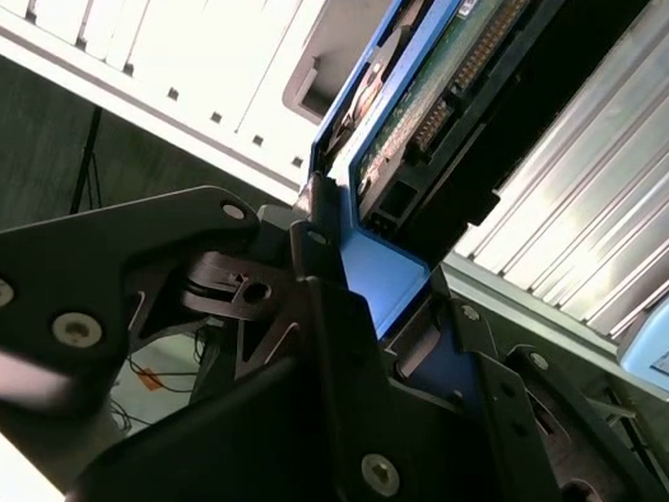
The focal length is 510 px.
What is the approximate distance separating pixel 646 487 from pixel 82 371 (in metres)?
0.103

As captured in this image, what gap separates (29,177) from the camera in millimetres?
1315

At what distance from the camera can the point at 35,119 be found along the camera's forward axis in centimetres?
123.2

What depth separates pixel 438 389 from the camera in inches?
4.33

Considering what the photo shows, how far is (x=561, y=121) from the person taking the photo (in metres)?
0.438

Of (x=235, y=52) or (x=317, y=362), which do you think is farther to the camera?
(x=235, y=52)

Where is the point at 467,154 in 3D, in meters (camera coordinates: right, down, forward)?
(0.031, -0.023, 0.120)

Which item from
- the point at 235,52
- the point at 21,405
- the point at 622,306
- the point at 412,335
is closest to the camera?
the point at 21,405

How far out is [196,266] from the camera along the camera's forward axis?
104 millimetres

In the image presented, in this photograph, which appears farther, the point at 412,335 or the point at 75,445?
the point at 412,335

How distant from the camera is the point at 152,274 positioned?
90 mm

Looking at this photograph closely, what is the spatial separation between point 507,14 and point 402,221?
0.170ft

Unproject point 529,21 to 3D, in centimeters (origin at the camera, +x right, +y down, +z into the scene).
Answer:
(4.0, -4.7, 10.5)

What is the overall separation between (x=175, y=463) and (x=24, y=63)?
0.455 metres

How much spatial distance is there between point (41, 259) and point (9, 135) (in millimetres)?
1440

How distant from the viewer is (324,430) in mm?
70

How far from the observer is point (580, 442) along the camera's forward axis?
10.6 centimetres

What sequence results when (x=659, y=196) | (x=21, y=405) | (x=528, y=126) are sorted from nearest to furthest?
(x=21, y=405) < (x=528, y=126) < (x=659, y=196)

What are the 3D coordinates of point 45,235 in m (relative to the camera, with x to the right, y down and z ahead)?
(-0.046, -0.003, 0.079)

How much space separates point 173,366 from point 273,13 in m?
1.269

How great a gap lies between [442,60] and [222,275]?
76 millimetres

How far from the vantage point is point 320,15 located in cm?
39.2

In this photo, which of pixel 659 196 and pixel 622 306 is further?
pixel 622 306
